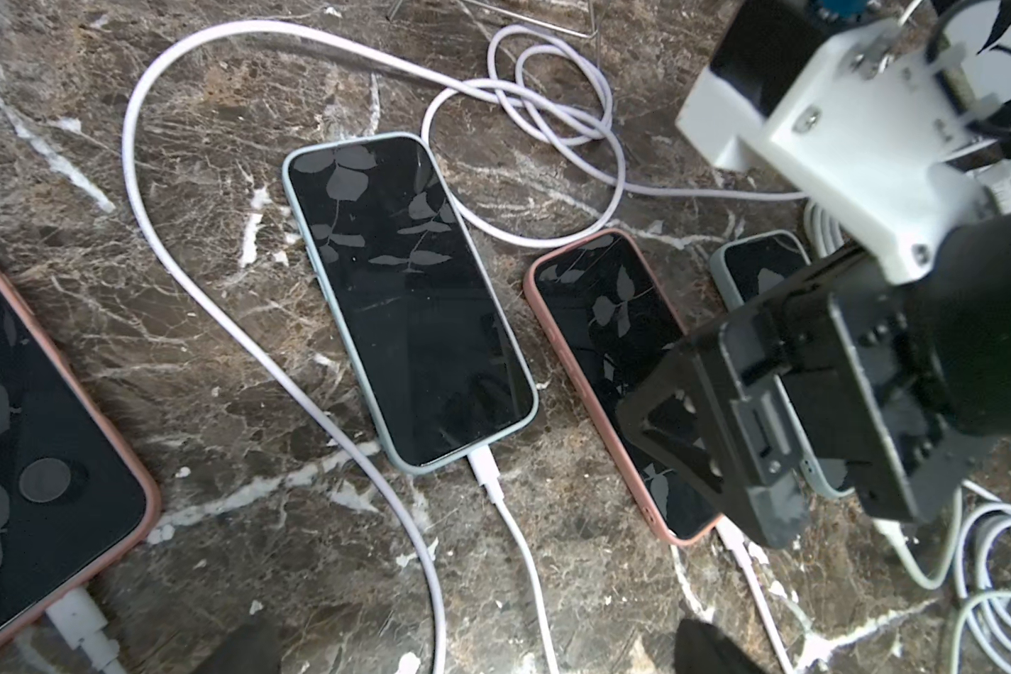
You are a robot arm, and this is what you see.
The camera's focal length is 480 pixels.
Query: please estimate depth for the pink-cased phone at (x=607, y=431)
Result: 23.0cm
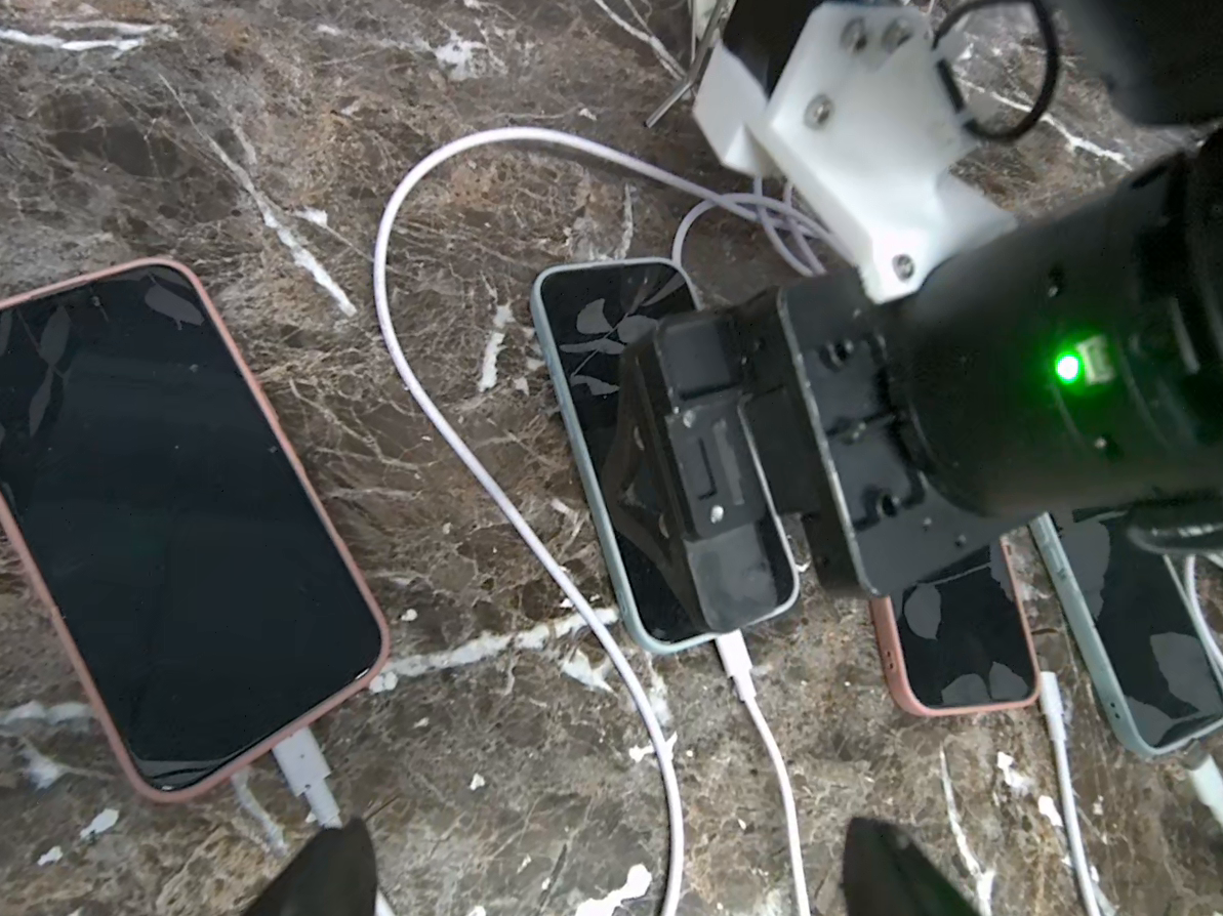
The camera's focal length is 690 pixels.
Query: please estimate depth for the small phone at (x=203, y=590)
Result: 20.2cm
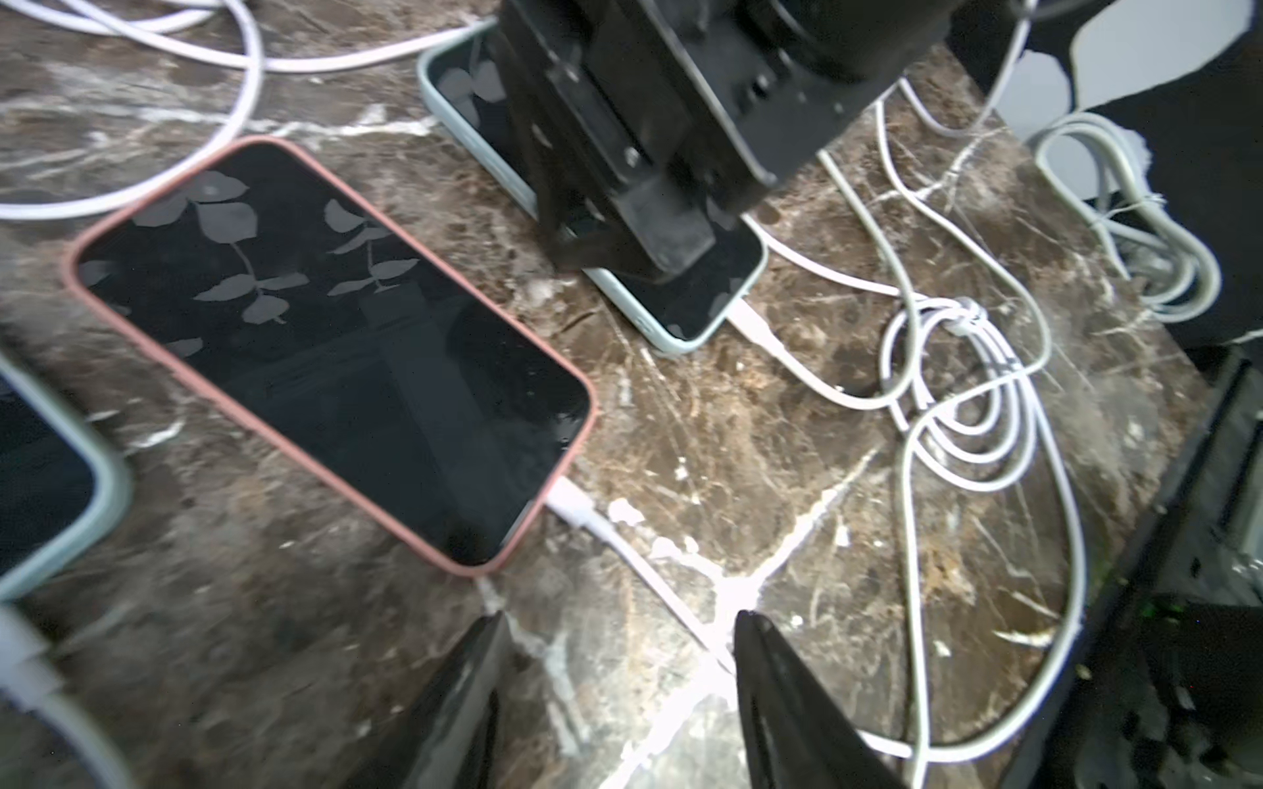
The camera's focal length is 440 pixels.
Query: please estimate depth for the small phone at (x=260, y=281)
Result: 14.2cm
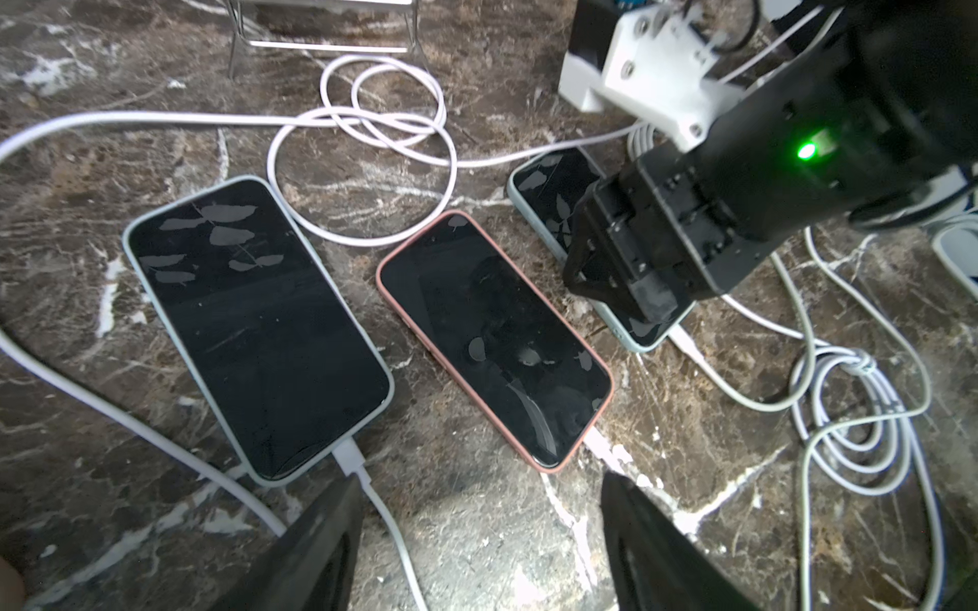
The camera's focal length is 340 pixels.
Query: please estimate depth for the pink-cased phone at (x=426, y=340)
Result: 19.5cm
